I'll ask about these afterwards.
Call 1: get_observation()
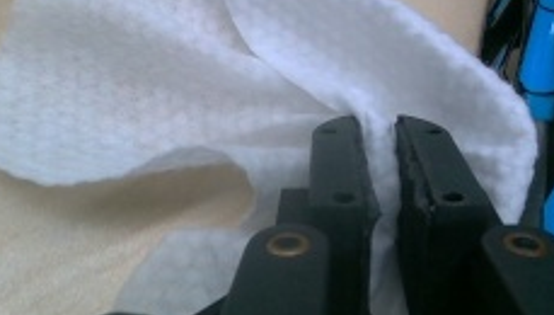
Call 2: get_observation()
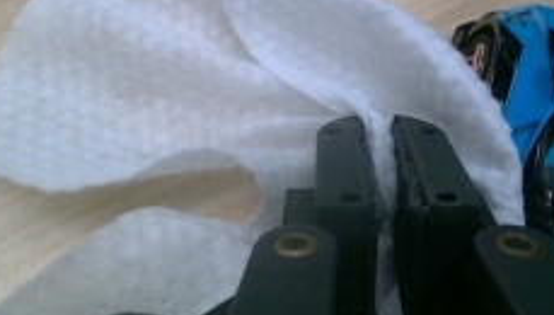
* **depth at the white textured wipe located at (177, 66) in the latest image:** 9.6 cm.
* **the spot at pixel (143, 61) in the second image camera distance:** 9.6 cm.
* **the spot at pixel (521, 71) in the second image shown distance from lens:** 10.1 cm.
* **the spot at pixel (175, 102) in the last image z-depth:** 9.6 cm.
